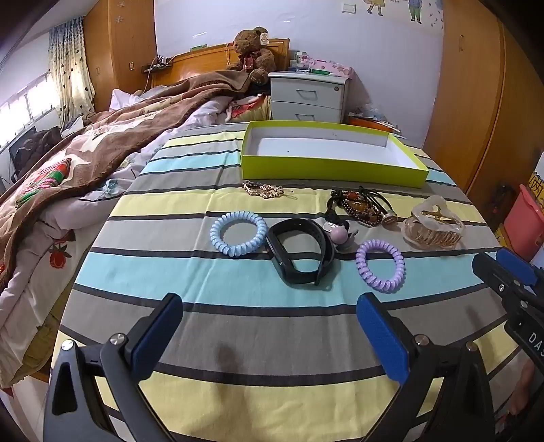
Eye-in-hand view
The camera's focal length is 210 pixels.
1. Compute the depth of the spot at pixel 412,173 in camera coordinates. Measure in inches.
Somewhere near 9.5 inches.
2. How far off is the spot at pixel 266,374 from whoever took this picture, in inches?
Roughly 4.5 inches from the viewpoint.
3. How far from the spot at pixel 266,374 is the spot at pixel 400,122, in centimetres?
Roughly 160.9 centimetres.
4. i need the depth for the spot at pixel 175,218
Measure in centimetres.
I'd estimate 21.4 centimetres.
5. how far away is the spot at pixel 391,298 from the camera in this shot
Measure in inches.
Its depth is about 5.8 inches.
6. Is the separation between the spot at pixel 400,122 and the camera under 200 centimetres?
Yes.
